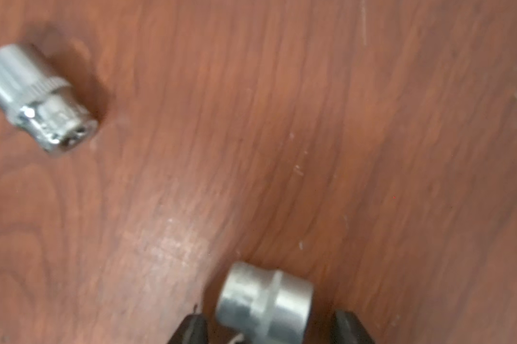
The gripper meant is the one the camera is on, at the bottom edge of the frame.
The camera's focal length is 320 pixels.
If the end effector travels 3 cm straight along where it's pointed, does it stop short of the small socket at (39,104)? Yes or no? No
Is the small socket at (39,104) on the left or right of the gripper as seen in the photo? Left
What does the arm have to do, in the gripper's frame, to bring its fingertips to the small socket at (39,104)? Left by 6.1 cm, up by 6.1 cm, forward by 1.6 cm
